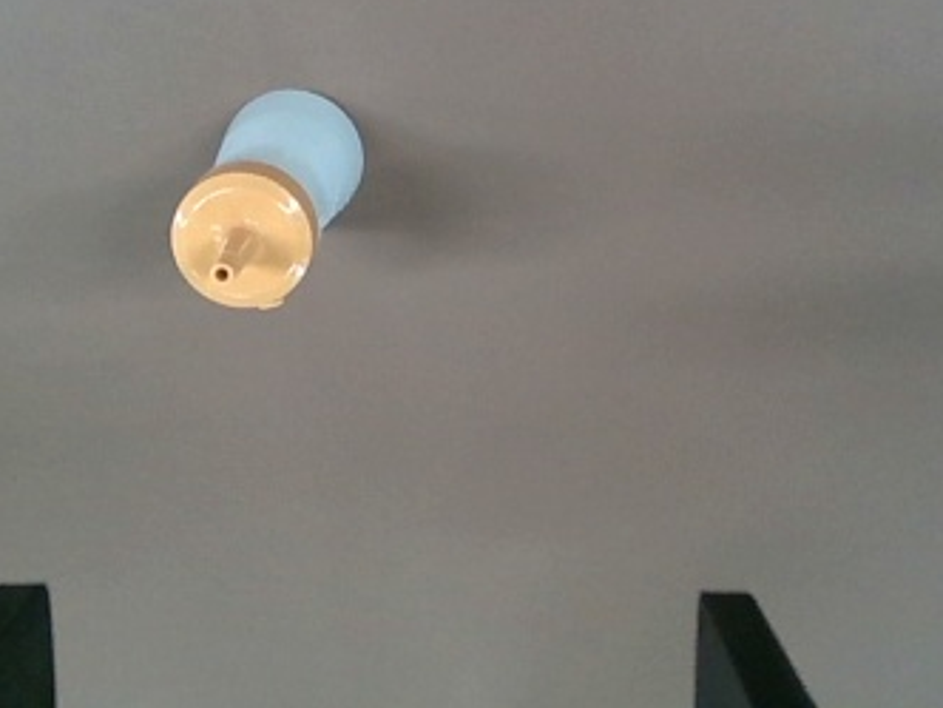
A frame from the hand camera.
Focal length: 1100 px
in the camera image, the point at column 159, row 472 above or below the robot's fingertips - Above
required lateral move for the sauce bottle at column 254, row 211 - Left
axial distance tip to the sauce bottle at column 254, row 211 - 0.250 m
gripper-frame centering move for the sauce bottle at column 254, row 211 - Left: 0.062 m; up: 0.032 m
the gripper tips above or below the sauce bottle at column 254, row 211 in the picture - Below
